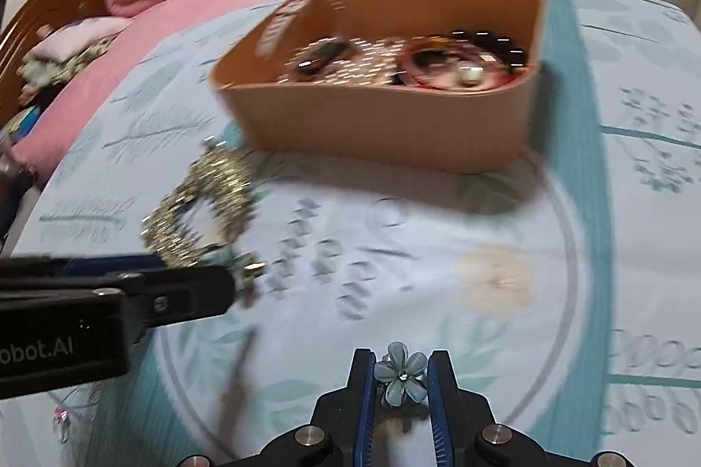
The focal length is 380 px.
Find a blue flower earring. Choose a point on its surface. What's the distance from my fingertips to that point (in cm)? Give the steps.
Where the fingertips would meet: pixel (401, 376), depth: about 12.9 cm
Blue flower earring: pixel (404, 375), depth: about 12.6 cm
Forward = object depth - fingertip depth = 12.6 - 12.9 = -0.3 cm
Right of the fingertips: about 0.1 cm
Down from the fingertips: about -0.1 cm
Straight-line distance = sqrt(forward^2 + right^2 + down^2) = sqrt((-0.3)^2 + 0.1^2 + (-0.1)^2) = 0.3 cm
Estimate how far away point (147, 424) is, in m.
0.14
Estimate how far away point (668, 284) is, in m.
0.13
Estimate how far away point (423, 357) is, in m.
0.13
